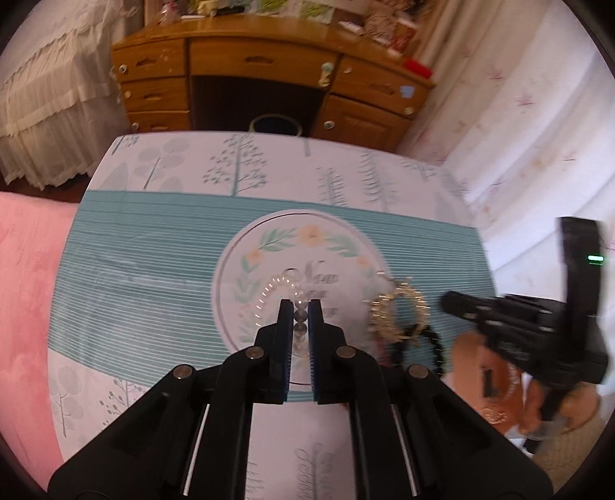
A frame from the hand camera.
**Question:** Depth-wise, which is further back, pixel (499,200) or pixel (239,307)?
**Answer:** Pixel (499,200) is farther.

**Question:** How far is it from pixel (203,319) over to pixel (172,270) in mm?
**Answer:** Best guess: 63 mm.

**Question:** Pixel (268,109): less than 400 mm from camera? True or false?
**Answer:** False.

**Question:** Could you check if pixel (339,419) is closer to the camera than 410 mm? True or false?
**Answer:** True.

**Question:** Let me check the distance from pixel (268,109) to pixel (499,200). Measure in mm.
**Answer:** Best guess: 788 mm.

